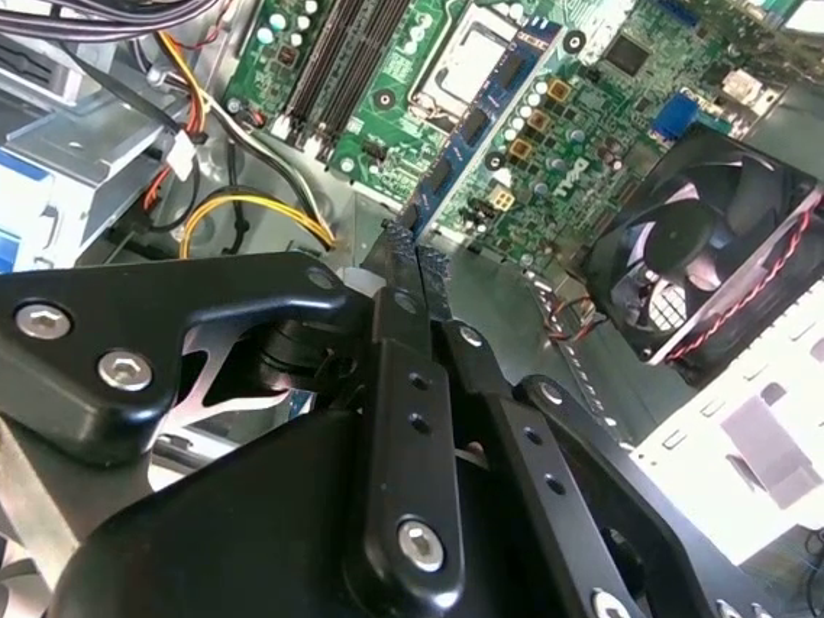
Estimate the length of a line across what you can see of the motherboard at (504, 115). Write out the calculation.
Actual size: about 27.8 cm
Edges: (239, 115), (759, 115)
Apparent size = 759 - 239 = 520 px
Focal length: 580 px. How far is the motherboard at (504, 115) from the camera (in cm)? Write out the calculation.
Distance = focal length * actual size / apparent size = 580 * 27.8 / 520 = 31.0 cm
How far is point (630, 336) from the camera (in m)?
0.262
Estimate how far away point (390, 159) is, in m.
0.339
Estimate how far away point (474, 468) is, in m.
0.090
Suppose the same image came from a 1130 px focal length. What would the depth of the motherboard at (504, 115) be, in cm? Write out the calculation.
Distance = focal length * actual size / apparent size = 1130 * 27.8 / 520 = 60.4 cm
